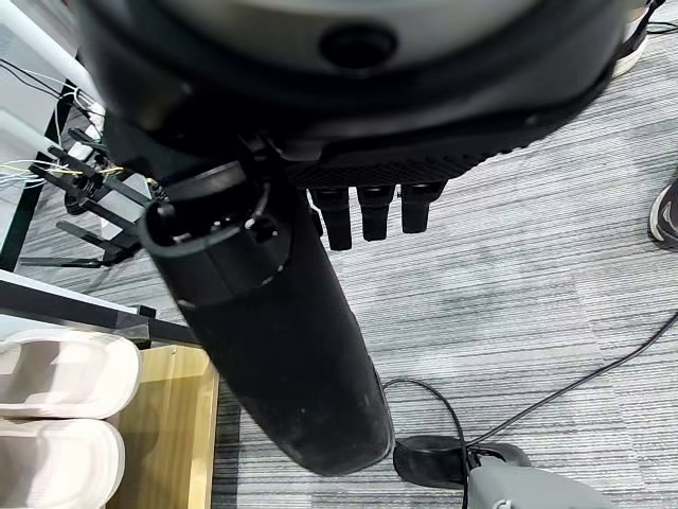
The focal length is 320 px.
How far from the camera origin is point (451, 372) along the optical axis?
52.4 centimetres

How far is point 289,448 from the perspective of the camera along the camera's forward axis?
97 mm

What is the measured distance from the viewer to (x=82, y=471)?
310 mm

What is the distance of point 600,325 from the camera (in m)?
0.48

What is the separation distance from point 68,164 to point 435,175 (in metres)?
1.24

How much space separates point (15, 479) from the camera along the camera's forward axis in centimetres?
32.4

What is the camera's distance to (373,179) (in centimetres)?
7.6

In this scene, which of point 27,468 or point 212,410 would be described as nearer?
point 27,468

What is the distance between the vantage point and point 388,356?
565 mm

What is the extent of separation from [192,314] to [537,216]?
0.63 meters

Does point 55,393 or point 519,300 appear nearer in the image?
point 55,393

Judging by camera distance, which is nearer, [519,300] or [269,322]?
[269,322]

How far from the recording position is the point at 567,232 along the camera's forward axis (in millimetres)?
539

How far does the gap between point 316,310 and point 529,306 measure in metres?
0.54

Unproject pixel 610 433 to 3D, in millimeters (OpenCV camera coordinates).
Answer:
(373, 230, 435)

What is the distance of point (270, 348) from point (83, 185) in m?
1.12

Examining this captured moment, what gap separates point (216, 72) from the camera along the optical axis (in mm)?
47

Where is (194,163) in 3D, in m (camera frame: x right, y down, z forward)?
(-0.028, -0.020, 0.063)

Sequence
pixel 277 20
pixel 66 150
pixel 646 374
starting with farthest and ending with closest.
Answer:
pixel 66 150
pixel 646 374
pixel 277 20

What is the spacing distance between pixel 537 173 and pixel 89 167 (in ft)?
3.76

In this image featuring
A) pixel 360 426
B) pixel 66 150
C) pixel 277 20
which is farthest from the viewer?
pixel 66 150

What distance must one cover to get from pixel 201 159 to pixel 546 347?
57.1 cm

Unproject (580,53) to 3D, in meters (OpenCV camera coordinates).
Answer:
(0.036, -0.031, 0.047)
